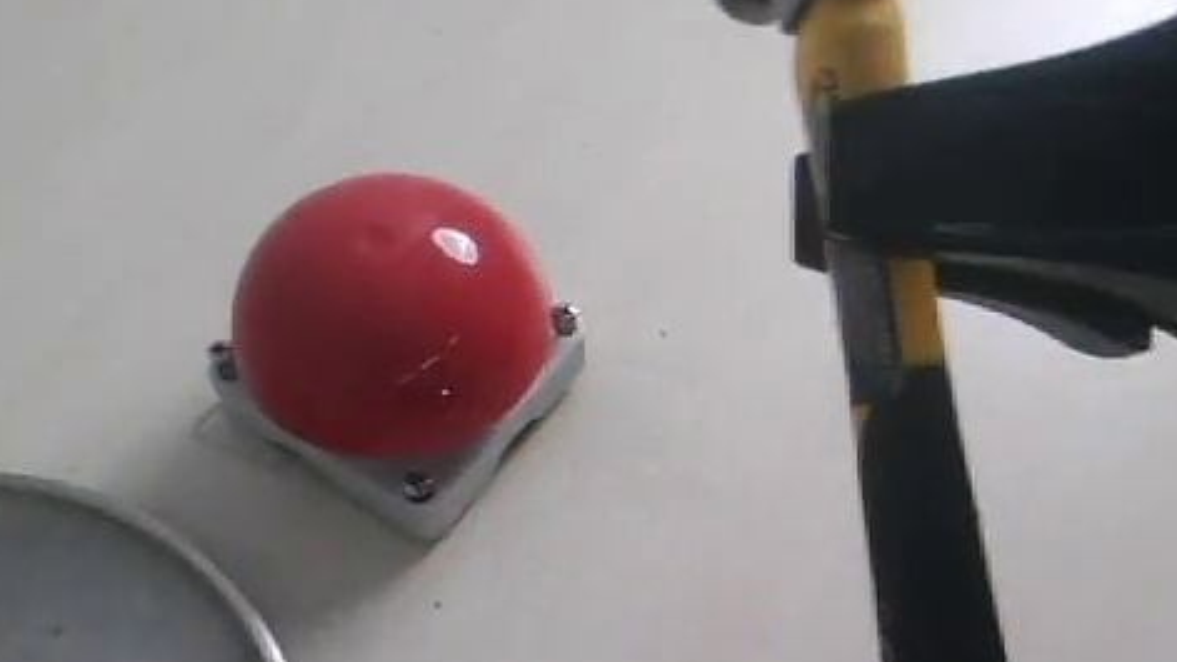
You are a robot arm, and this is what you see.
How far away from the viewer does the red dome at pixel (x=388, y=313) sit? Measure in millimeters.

333 millimeters

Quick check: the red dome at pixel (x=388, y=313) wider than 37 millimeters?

yes

